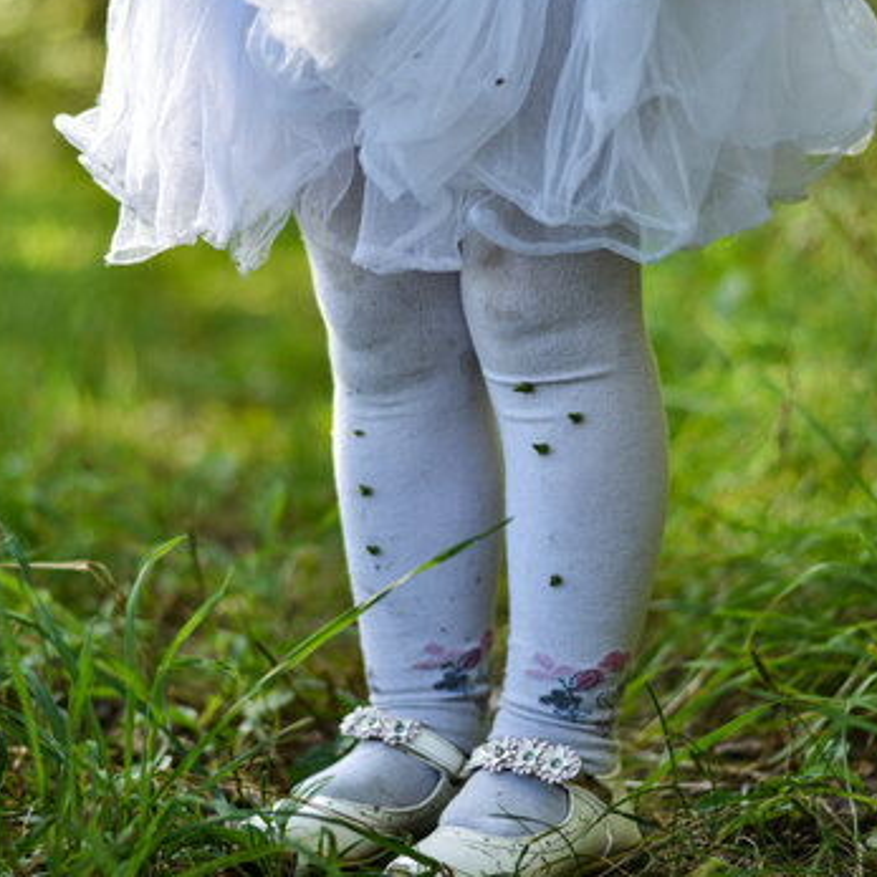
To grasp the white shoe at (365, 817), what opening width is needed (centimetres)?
5.8 centimetres
